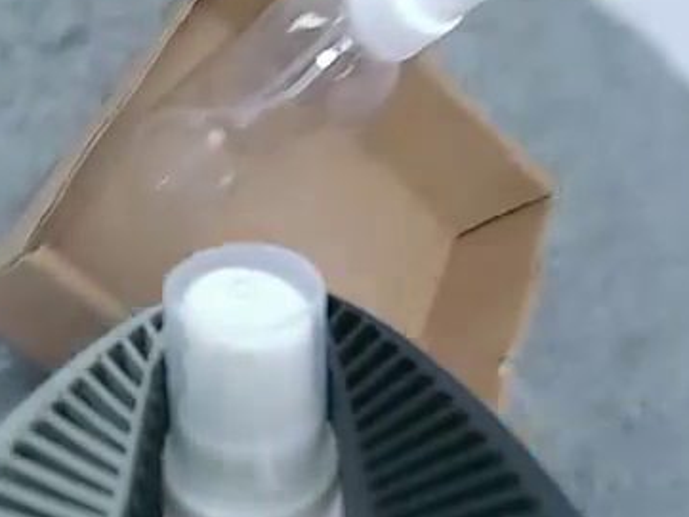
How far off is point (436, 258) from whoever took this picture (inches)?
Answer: The camera is 13.2in from point (436, 258).
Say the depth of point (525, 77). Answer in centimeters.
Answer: Maybe 40.3cm.
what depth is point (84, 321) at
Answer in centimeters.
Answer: Maybe 20.2cm.
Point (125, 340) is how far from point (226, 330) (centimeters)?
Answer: Close to 1.8cm.
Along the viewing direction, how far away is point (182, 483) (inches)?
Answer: The depth is 4.7in.
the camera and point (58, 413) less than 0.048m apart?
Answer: No.
